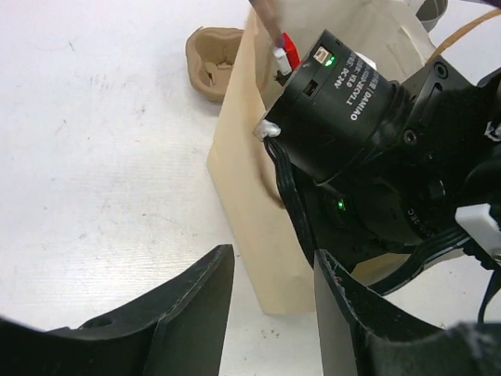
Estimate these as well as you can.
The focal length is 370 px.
Is the paper bag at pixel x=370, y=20 less than 10 cm away from the gripper tips or not? (Y/N) N
